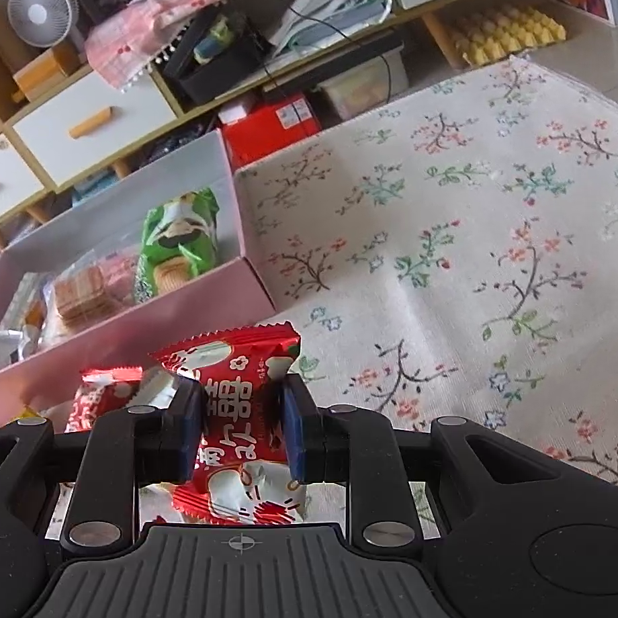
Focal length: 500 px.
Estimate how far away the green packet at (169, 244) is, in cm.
32.7
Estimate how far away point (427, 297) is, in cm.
23.9
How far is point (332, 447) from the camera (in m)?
0.09
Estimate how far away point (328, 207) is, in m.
0.34
